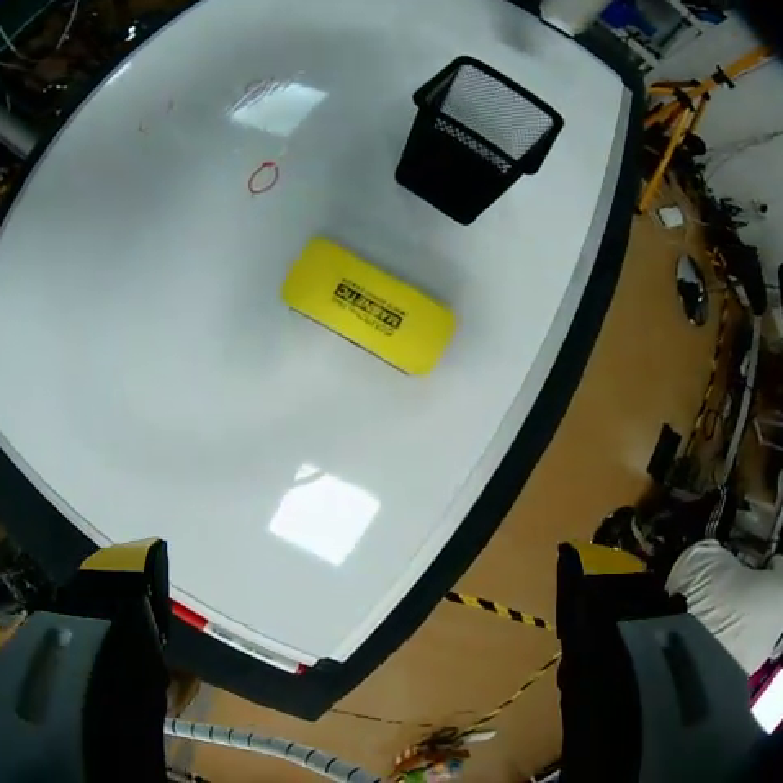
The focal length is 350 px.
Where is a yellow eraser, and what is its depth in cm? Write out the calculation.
Location: (334, 288)
Edges: (295, 265), (443, 349)
Size in the image = √((443 − 295)² + (349 − 265)²) = 170 px
Real size ≈ 10.9 cm
Depth = focal length × real size / size in the image = 350 × 10.9 / 170 = 22.4 cm
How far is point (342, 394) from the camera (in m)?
0.240
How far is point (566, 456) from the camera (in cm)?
112.4
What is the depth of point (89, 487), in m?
0.230
